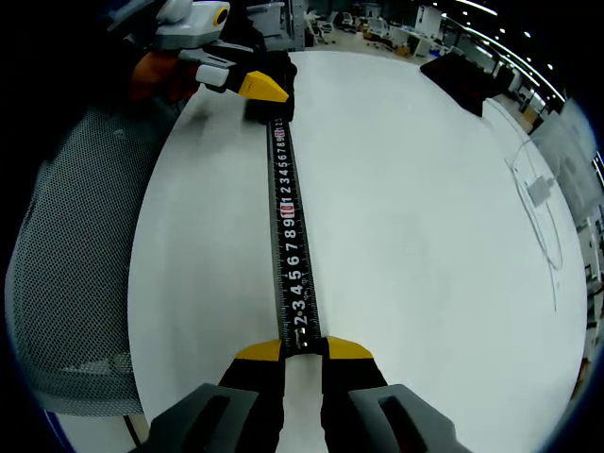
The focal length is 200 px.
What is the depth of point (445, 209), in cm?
15.7
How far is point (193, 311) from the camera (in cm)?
13.2
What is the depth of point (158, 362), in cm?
11.4
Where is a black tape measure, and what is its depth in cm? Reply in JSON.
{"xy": [294, 285], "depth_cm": 11.9}
